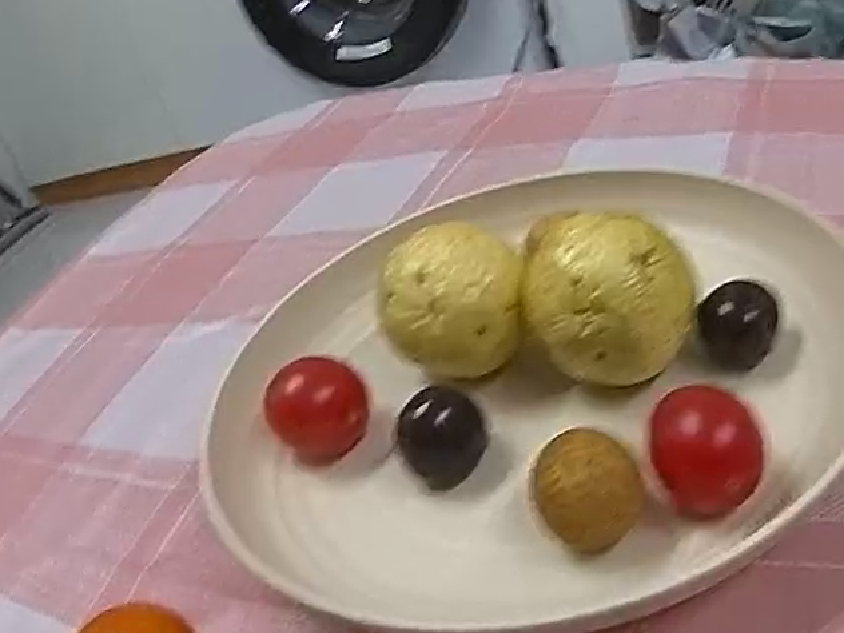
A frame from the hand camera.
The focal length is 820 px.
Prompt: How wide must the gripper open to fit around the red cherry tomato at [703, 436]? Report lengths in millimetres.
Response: 25 mm.

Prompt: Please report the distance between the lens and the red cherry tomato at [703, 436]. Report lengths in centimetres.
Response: 18 cm.

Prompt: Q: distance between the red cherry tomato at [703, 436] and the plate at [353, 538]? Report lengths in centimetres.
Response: 10 cm.

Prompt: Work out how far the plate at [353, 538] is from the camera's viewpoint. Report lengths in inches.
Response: 8 in.

